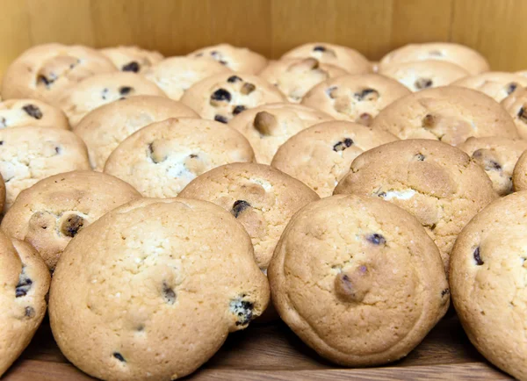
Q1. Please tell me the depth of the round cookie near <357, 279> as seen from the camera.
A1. ~30.6cm

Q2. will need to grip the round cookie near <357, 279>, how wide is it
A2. ~6.0cm

